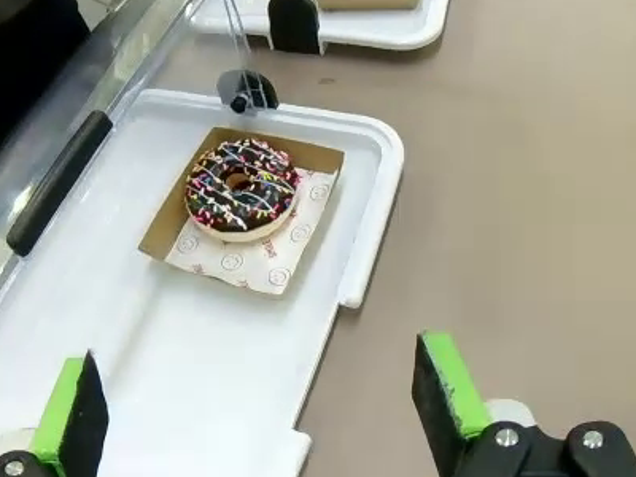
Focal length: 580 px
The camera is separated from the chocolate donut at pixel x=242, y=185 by 474 millimetres.
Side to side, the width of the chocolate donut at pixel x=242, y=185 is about 93 millimetres.
